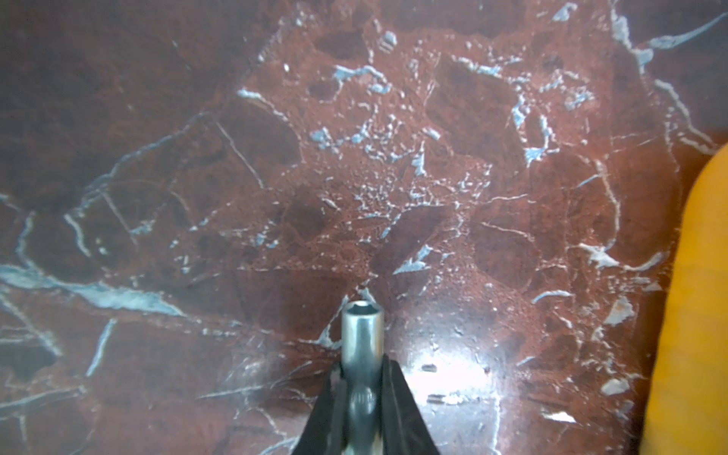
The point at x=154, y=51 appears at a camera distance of 0.08 metres.
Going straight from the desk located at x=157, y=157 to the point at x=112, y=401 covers 0.08 metres.
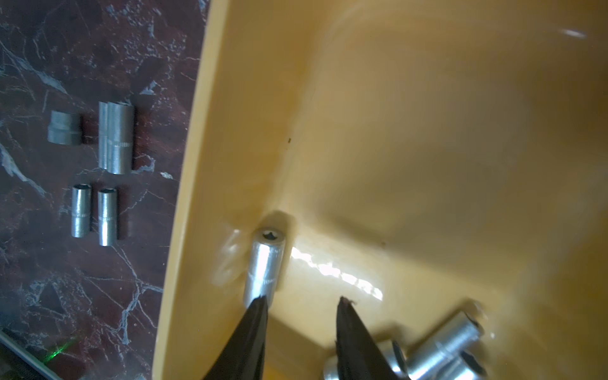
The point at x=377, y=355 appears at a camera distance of 0.06 metres.
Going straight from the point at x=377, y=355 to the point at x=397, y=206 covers 0.07 metres.
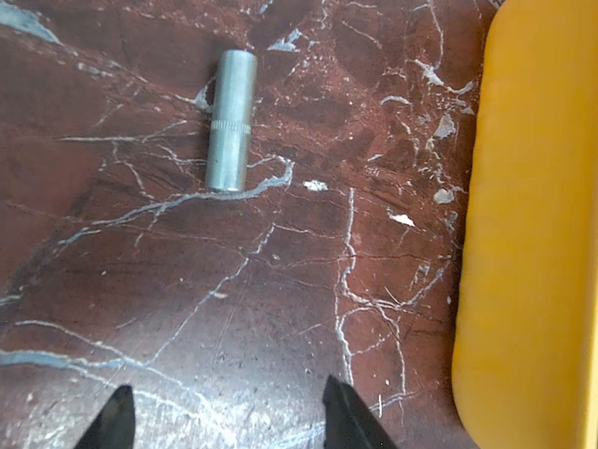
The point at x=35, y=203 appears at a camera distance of 0.12 metres.
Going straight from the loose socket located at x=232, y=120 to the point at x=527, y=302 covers 0.13 metres.
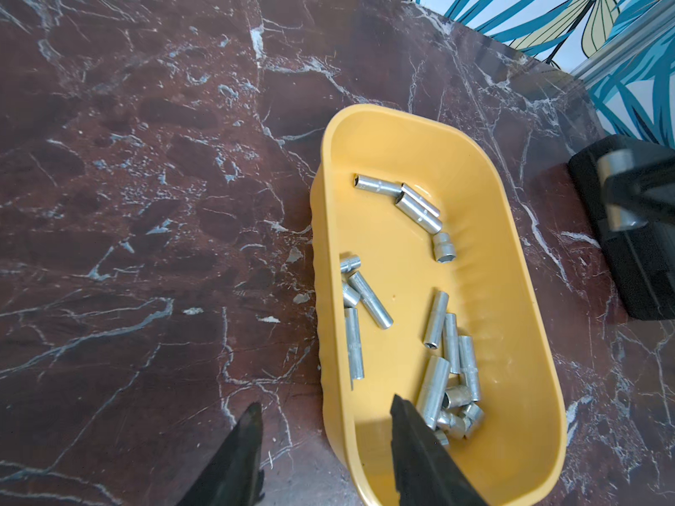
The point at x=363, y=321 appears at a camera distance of 0.22 metres.
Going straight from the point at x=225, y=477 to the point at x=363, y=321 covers 0.17 metres.
